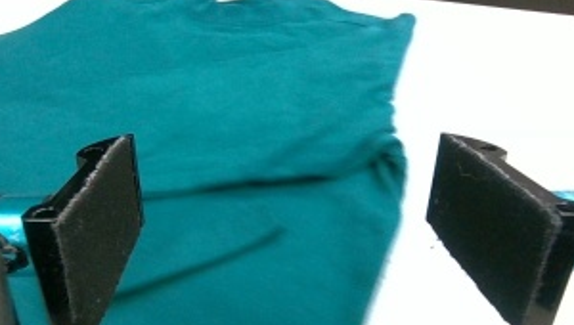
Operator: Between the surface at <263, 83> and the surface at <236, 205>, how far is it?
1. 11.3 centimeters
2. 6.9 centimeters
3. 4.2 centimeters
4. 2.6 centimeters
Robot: 1. 11.3 centimeters
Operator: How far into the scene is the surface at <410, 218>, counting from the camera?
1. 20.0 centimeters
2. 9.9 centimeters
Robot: 1. 20.0 centimeters
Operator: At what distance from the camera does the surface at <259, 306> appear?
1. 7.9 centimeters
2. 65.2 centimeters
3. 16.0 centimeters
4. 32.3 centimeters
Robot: 3. 16.0 centimeters
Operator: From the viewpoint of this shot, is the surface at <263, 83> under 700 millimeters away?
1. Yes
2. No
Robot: 1. Yes
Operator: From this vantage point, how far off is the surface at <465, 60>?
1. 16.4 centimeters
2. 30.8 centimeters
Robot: 2. 30.8 centimeters
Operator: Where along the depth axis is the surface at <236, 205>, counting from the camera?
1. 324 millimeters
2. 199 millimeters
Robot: 2. 199 millimeters
